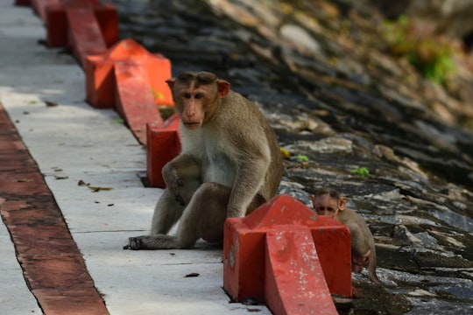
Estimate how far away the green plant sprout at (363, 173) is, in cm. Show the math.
Edge pixels: (353, 168), (372, 176)
Physical size ≈ 16.9 cm
Size in pixels = √((372 − 353)² + (176 − 168)²) = 21 px
Focal length ≈ 2380 px
Depth = focal length × physical size / size in pixels = 2380 × 16.9 / 21 = 1915.3 cm
